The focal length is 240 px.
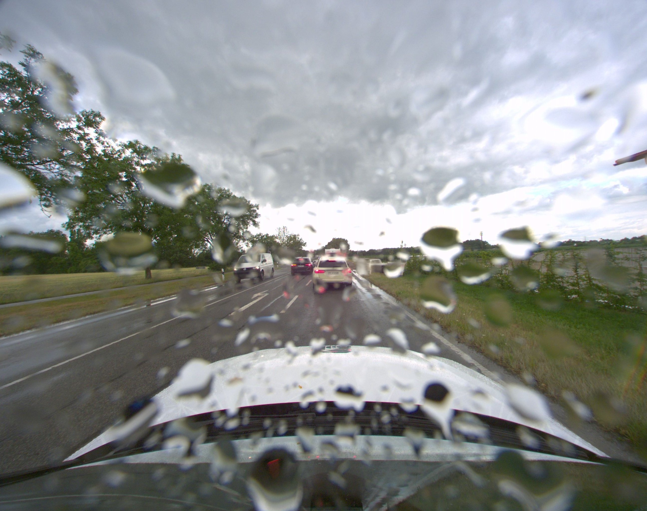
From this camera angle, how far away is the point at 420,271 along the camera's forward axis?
20.0 meters

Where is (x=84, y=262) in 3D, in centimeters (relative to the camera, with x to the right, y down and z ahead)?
(-7307, 236, 7257)

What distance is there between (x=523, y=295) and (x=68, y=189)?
19307 mm

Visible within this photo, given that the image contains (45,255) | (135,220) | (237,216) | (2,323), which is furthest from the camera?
(45,255)

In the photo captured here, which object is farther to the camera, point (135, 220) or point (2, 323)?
point (135, 220)

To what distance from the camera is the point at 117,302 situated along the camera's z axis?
10468 millimetres

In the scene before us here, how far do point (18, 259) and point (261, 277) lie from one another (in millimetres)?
96630

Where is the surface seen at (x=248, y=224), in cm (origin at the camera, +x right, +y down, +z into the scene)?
(-1119, -408, 3432)

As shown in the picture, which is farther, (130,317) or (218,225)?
(218,225)

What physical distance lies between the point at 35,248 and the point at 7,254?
33.4ft

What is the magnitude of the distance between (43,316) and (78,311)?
2.72 ft

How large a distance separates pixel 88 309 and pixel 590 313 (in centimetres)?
1615

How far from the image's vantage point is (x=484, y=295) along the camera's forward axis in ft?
32.5

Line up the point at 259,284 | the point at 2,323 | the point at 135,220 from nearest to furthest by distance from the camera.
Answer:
1. the point at 2,323
2. the point at 259,284
3. the point at 135,220

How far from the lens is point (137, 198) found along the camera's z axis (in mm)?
18349

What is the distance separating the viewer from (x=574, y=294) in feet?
24.1

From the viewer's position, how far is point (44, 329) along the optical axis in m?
6.33

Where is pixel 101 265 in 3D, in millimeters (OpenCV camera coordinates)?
(-68289, 3525, 72961)

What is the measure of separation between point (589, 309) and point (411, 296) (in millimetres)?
4533

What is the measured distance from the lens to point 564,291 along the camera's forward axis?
304 inches

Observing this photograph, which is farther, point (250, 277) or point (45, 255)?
point (45, 255)

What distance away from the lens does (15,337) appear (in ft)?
19.2

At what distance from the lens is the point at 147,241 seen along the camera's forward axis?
2286 centimetres
